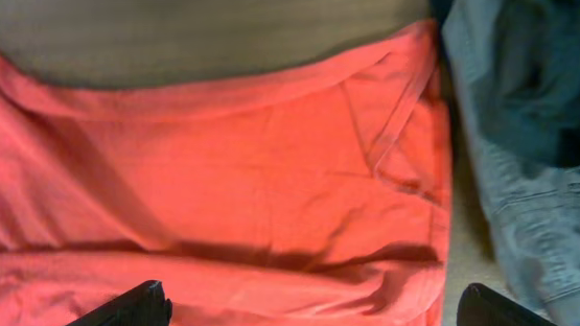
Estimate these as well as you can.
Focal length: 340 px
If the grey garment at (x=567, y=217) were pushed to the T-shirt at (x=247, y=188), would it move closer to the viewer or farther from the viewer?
farther
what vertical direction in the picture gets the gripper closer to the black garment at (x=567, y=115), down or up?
up
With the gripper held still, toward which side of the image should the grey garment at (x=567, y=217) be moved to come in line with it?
left
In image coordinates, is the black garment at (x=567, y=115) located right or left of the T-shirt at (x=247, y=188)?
right
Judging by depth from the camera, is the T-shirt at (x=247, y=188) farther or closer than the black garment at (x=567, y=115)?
farther
